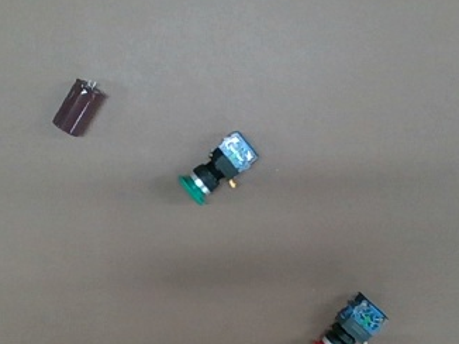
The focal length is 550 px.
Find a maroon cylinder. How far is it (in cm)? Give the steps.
Location: (82, 103)
Edge pixels: (64, 132), (94, 82)
Size in the image = √((94 - 64)² + (132 - 82)²) = 58 px
Real size ≈ 5.7 cm
Depth = focal length · real size / size in the image = 550 · 5.7 / 58 = 54.1 cm
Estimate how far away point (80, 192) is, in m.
0.573
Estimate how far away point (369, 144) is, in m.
0.555
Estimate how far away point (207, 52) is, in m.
0.543
